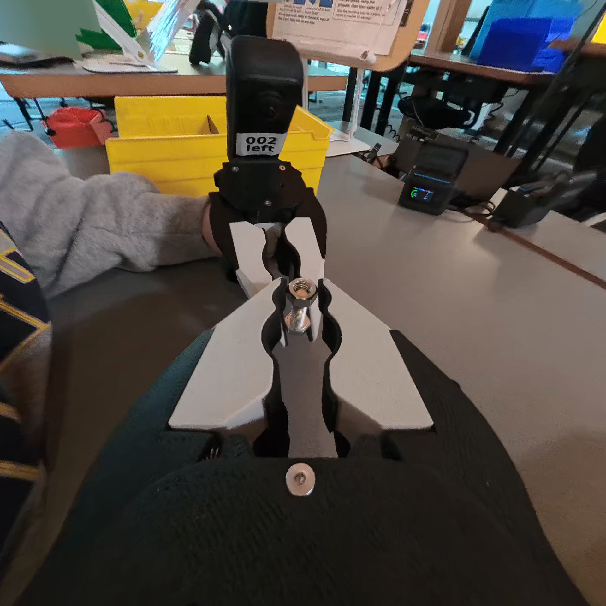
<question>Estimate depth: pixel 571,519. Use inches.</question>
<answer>6.6in.</answer>
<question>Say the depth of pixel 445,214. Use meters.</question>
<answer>0.438m.</answer>
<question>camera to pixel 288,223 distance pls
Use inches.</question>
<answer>8.8in.</answer>
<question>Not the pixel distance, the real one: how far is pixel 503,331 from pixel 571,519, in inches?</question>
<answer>6.2in.</answer>
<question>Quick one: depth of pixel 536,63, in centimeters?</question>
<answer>122.6cm.</answer>
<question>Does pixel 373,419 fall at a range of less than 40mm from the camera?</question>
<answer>No.</answer>
